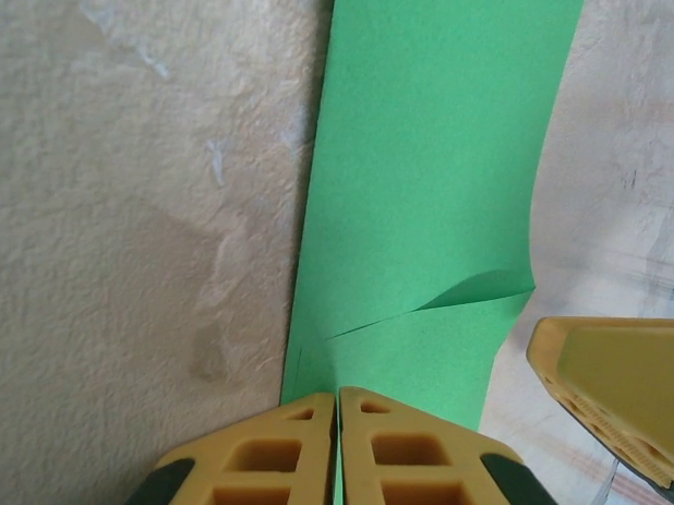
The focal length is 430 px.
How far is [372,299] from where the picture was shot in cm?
9.4

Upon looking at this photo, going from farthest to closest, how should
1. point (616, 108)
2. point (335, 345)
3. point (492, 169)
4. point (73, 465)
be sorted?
point (616, 108) > point (492, 169) > point (335, 345) > point (73, 465)

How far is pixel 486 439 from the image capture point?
68 mm

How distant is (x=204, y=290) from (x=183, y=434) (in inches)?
0.97

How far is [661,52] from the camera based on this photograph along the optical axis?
0.204m

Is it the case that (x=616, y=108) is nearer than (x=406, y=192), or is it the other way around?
(x=406, y=192)

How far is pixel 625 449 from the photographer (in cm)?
14.2

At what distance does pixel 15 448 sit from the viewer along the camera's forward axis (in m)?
0.051

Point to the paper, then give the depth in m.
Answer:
(432, 190), 0.099 m

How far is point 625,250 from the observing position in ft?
0.883

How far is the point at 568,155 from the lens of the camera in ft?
0.510

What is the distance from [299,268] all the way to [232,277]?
0.52 inches

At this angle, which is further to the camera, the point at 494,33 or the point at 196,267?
the point at 494,33

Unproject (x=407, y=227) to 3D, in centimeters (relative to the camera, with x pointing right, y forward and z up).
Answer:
(1.6, 9.6, 0.6)

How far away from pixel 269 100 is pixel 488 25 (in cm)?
6.2

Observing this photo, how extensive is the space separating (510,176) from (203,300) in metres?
0.098

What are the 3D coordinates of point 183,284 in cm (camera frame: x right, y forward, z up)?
(-2.2, 6.1, -0.5)

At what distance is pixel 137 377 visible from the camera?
6.0 centimetres
